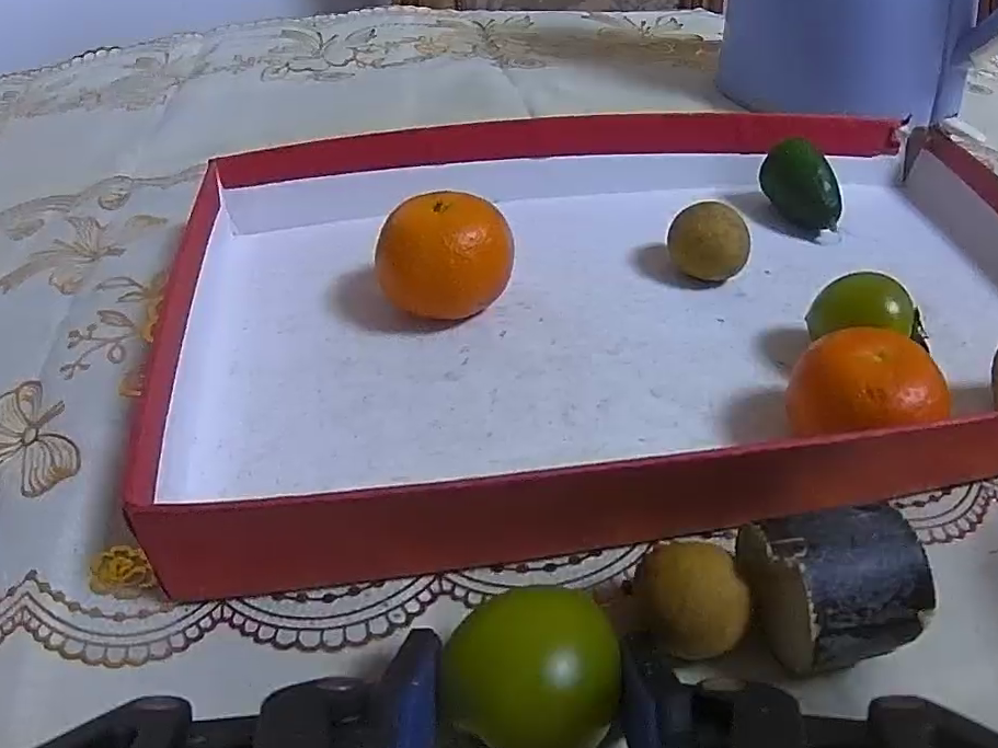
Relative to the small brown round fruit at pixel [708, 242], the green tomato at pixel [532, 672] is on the left in the image.
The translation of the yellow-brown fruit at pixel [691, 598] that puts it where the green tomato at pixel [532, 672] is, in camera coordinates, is 1.3 inches to the left, 0.3 inches down and 1.0 inches back.
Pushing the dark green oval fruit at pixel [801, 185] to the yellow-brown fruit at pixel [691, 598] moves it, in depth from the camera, closer
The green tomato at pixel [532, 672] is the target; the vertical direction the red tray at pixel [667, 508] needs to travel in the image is down.
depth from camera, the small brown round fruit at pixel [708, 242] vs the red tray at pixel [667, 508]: farther
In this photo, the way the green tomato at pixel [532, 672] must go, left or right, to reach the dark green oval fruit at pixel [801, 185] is right.
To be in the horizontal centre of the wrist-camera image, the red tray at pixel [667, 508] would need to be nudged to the left.
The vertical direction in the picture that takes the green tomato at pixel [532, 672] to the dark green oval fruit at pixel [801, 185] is up.
